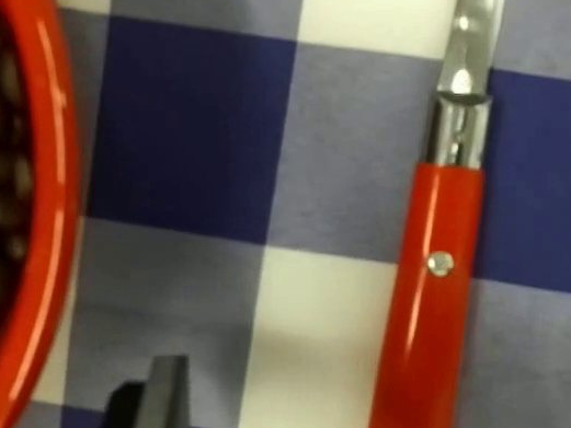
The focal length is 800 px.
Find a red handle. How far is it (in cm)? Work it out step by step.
Location: (425, 331)
Opposite edges: (380, 357), (458, 369)
Apparent size = √((458 - 380)² + (369 - 357)²) = 79 px
Real size ≈ 1.6 cm
Distance from the camera = focal length · real size / apparent size = 800 · 1.6 / 79 = 16.2 cm
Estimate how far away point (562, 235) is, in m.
0.170
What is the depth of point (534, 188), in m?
0.169
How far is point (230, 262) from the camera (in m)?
0.176
